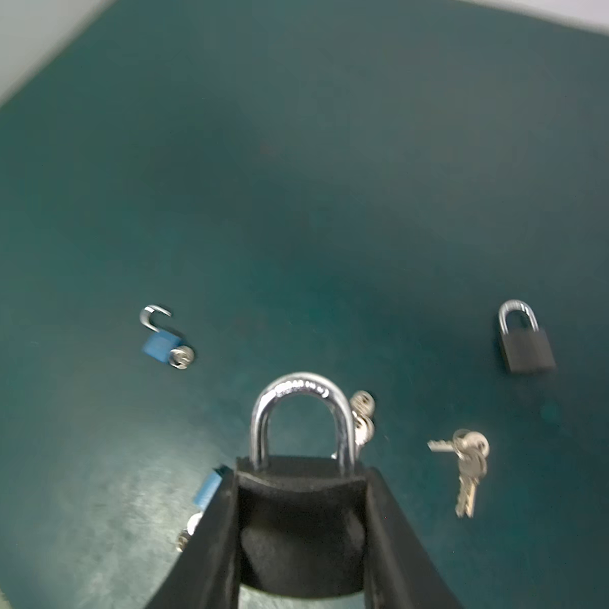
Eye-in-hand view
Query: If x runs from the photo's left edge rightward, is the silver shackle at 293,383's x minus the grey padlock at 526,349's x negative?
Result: yes
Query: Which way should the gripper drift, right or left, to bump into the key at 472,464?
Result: right
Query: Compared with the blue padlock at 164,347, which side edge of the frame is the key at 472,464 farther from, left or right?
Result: left
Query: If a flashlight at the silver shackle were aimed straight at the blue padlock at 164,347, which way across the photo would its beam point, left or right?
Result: left
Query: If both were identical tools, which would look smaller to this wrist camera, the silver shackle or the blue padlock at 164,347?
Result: the blue padlock
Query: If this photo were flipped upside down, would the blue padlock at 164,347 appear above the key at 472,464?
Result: no
